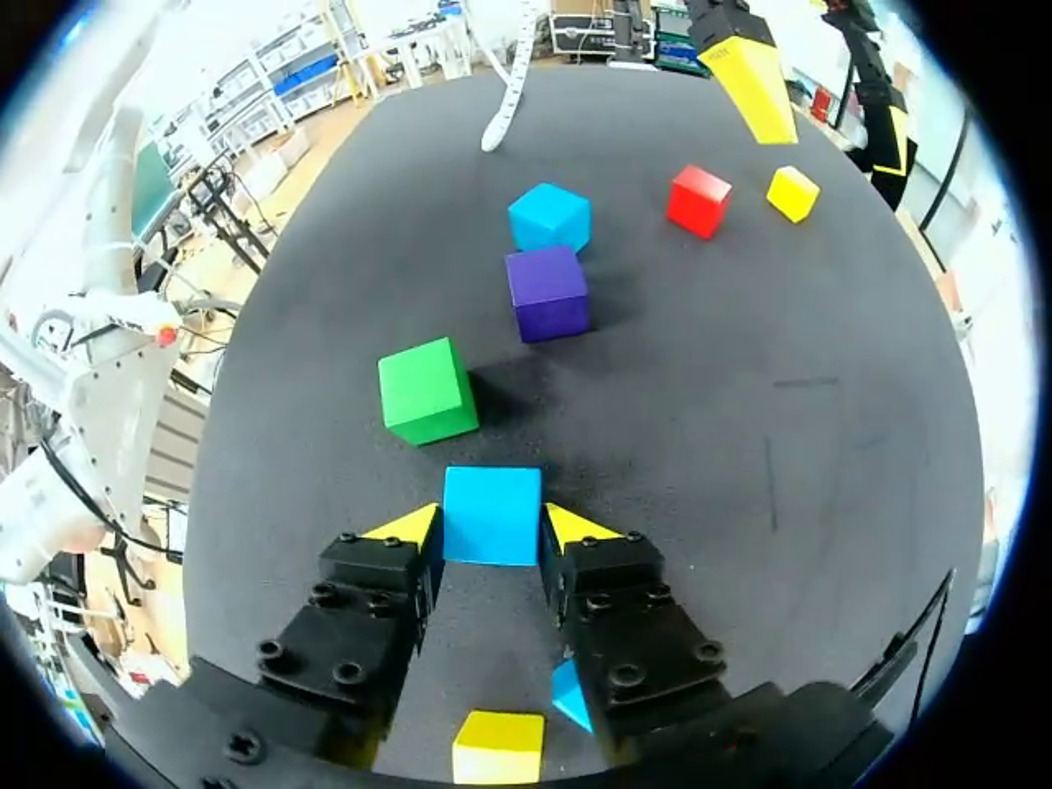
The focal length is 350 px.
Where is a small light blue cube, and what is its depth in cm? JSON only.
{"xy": [549, 214], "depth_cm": 15.2}
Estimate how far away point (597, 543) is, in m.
0.072
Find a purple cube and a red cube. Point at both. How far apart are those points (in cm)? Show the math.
Purple cube: at (546, 278), depth: about 13.5 cm
Red cube: at (699, 198), depth: about 15.1 cm
Difference in the image plane: about 11.0 cm
Depth difference = 15.1 - 13.5 = 1.6 cm
Total distance = sqrt(difference in the image plane^2 + depth difference^2) = sqrt(11.0^2 + 1.6^2) = 11.1 cm
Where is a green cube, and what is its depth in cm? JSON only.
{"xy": [424, 387], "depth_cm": 12.3}
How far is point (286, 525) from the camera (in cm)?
13.9
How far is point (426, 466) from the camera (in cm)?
14.2
